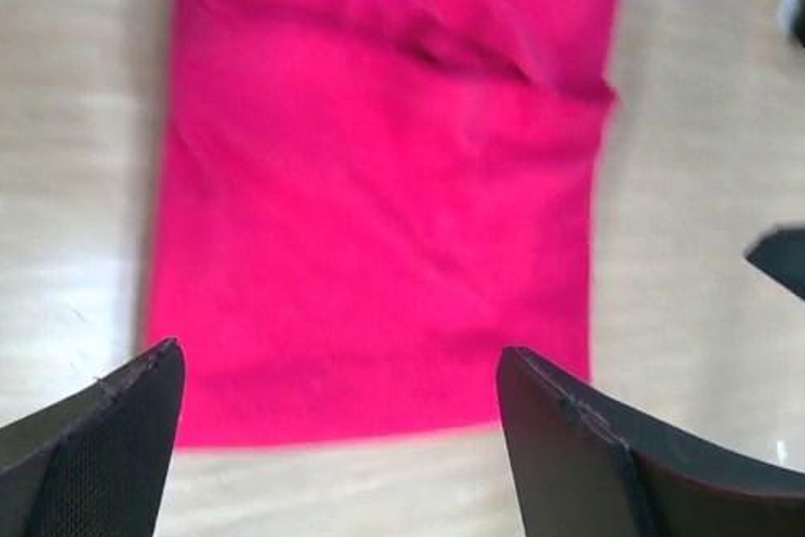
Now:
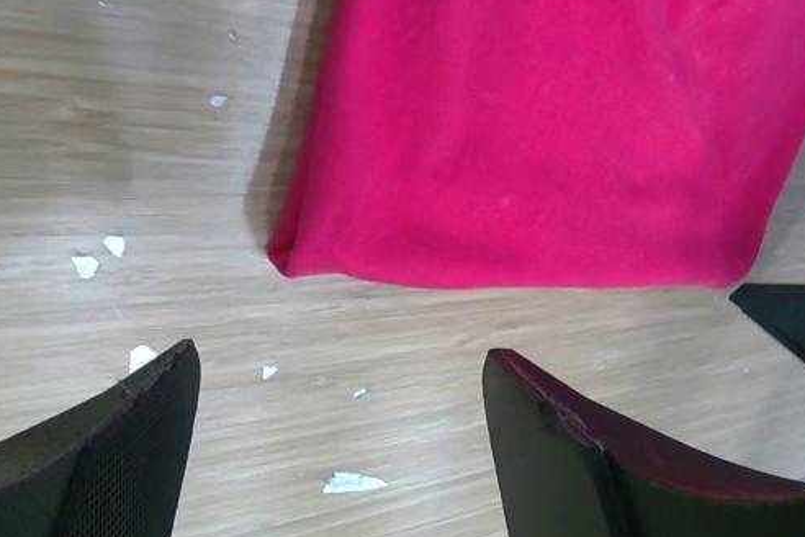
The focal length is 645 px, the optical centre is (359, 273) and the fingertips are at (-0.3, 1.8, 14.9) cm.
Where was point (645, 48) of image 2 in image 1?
[404, 261]
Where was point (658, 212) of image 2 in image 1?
[468, 369]
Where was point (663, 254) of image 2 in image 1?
[482, 401]
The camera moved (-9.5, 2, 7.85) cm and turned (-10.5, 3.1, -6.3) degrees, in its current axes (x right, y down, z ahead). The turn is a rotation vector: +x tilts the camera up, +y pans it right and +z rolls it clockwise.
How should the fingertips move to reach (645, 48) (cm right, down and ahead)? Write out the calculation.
Match in image 1: (404, 261)
Lens distortion: small
Without the rotation = (404, 261) rotated by (10.5, -3.1, 6.3) degrees = (377, 145)
Shift in x = 377 − 645 = -268 px
Pixels from centre = 377 − 359 = 18 px
Depth = (focal length × move right − pixels from centre × move ahead) ÷ shift = (645 × (-9.5) − 18 × 7.85) ÷ (-268) = (-6127.5 − 141.3) ÷ (-268) = -6268.8 ÷ (-268) = 23.4 cm
Right of the camera ≈ 10.5 cm
Down from the camera ≈ -8.3 cm
From the fingertips = (right, down, depth) − fingertips = (10.5, -8.3, 23.4) − (-0.3, 1.8, 14.9) = (10.8, -10.1, 8.5) cm
Between the fingers? no
